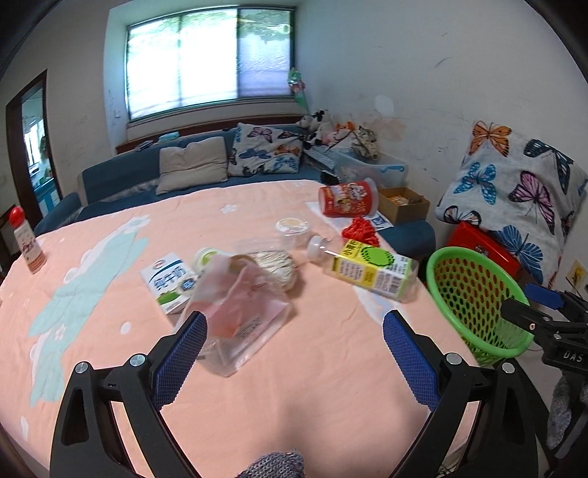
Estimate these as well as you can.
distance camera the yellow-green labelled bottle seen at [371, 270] 28.7 centimetres
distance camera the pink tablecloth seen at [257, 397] 18.8 centimetres
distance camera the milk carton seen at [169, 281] 26.0 centimetres
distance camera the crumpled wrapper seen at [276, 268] 27.9 centimetres
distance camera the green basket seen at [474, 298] 40.4 centimetres
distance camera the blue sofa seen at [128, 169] 150.8 centimetres
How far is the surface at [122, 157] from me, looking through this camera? 144.5 centimetres
